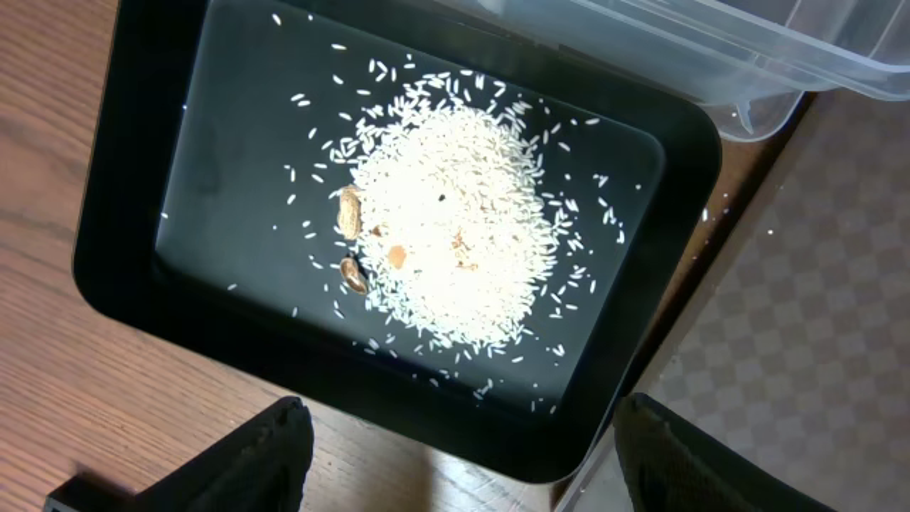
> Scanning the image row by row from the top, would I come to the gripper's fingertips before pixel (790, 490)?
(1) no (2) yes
(2)
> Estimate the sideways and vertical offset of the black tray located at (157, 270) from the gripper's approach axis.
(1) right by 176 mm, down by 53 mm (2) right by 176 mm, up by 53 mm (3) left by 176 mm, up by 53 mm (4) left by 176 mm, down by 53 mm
(4)
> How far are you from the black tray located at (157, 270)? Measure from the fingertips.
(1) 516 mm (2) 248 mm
(2)
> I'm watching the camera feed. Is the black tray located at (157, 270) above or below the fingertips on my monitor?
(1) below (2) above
(2)
